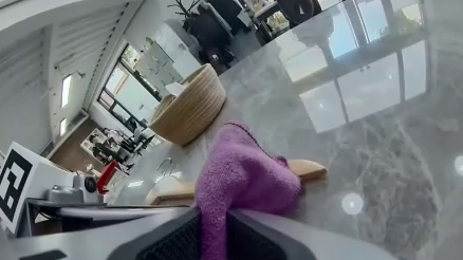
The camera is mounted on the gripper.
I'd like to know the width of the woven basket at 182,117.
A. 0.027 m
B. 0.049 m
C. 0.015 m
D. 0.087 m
D
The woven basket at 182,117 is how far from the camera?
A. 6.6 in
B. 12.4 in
B
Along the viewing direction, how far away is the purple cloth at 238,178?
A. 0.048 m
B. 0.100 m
B
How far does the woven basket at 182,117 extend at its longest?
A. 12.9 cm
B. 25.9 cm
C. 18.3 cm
C
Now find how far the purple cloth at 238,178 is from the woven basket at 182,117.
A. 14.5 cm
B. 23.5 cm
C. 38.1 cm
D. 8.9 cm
B
